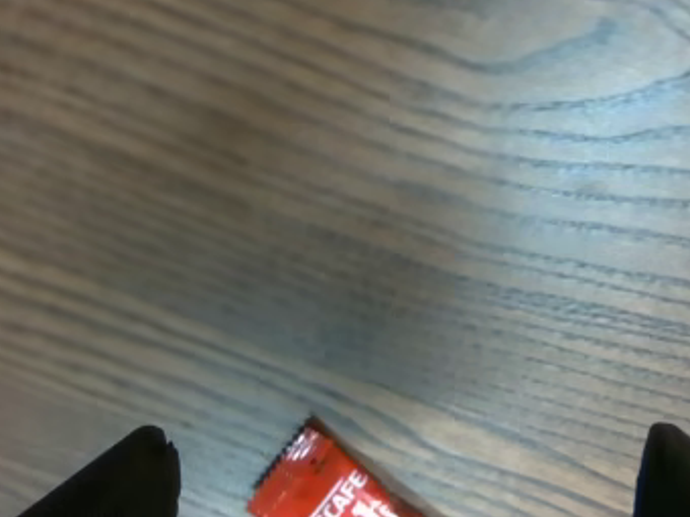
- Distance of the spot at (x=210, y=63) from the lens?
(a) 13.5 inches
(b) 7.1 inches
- b
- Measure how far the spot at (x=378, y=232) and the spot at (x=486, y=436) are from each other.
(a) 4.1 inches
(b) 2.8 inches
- b
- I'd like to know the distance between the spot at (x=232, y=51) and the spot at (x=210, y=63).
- 0.3 inches
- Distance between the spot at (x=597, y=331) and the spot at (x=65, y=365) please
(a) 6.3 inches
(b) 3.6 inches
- a
